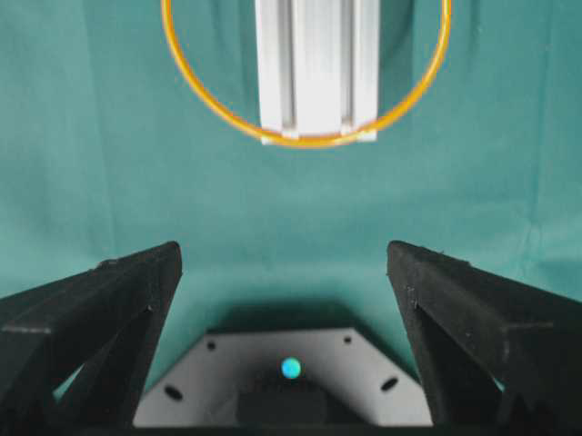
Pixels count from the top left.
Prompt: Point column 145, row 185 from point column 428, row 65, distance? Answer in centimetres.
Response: It comes to 17.5 cm.

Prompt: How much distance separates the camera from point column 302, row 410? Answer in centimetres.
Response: Its depth is about 39.3 cm.

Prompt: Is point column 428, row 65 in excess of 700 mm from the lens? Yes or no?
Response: no

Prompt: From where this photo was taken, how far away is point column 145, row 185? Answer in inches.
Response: It's about 13.7 in away.

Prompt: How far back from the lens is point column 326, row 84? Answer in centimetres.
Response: Roughly 30.1 cm.

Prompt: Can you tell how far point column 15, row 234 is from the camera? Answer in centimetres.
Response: Estimated at 35.5 cm.

